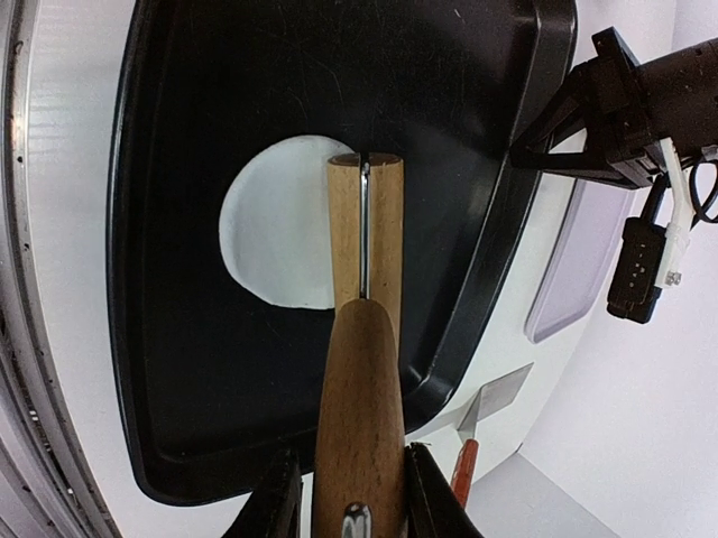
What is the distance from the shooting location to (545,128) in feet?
0.695

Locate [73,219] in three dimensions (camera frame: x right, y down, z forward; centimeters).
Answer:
(-10.1, -1.8, 11.5)

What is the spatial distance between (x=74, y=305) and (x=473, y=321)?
25.2 cm

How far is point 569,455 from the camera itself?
635 mm

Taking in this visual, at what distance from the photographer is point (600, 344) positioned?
583 mm

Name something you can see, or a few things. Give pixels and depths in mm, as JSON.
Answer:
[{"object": "dough", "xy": [276, 235], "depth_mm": 165}, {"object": "black tray", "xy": [168, 369], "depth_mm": 163}, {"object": "rolling pin", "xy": [360, 369], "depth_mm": 108}]

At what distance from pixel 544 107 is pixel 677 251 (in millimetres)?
129

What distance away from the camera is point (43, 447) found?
0.142 m

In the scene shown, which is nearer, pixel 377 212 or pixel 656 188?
pixel 377 212

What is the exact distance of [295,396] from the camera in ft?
0.724

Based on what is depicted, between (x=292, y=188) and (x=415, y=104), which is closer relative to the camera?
(x=292, y=188)

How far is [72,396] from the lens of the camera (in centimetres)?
13.9

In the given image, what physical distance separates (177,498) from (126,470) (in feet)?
0.115

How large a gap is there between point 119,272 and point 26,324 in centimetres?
7.5

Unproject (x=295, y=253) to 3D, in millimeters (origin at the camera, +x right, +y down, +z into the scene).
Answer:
(-25, -7, 173)

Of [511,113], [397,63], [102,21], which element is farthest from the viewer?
[511,113]

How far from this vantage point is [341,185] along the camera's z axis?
145 mm

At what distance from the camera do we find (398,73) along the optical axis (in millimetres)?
167
